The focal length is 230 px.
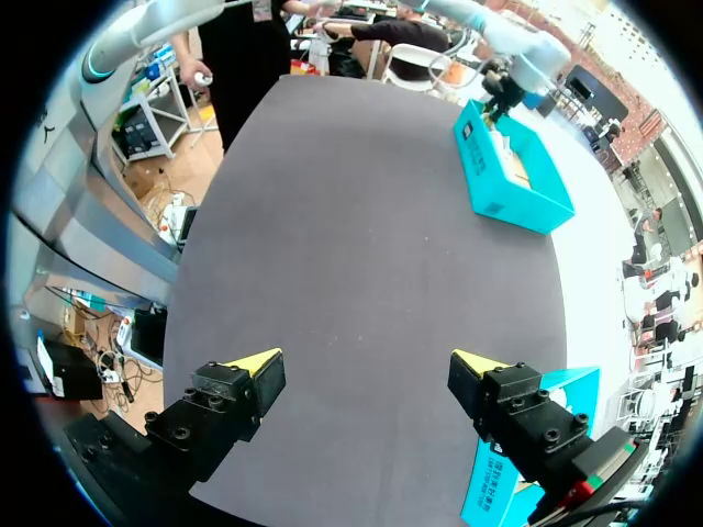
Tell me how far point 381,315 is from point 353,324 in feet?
0.174

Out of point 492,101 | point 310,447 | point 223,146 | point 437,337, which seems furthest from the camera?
point 223,146

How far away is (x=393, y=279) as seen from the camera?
0.429 m

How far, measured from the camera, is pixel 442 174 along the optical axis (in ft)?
1.793

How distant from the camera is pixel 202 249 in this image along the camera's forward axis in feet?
1.245

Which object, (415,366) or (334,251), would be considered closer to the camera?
(415,366)

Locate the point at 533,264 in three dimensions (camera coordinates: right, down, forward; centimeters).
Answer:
(44.8, -1.6, 51.1)

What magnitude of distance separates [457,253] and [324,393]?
38.3cm

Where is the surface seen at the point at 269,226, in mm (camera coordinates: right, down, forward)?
(-193, -85, 421)

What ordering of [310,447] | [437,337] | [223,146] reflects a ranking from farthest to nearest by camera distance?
[223,146] → [437,337] → [310,447]

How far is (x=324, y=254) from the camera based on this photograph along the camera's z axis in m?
0.422

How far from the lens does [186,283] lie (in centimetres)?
35.1

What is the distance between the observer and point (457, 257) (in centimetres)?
46.9

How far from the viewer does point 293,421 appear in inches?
12.41

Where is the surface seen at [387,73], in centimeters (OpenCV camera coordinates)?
(15.6, -158.1, 135.3)

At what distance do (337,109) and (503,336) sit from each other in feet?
2.490

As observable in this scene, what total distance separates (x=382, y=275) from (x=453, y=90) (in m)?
2.758

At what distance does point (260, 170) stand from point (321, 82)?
19.44 inches

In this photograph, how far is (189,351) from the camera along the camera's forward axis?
313 millimetres

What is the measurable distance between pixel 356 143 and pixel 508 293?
20.67 inches

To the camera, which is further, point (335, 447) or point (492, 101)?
point (492, 101)

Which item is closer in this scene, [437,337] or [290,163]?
[437,337]

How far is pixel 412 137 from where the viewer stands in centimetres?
57.9
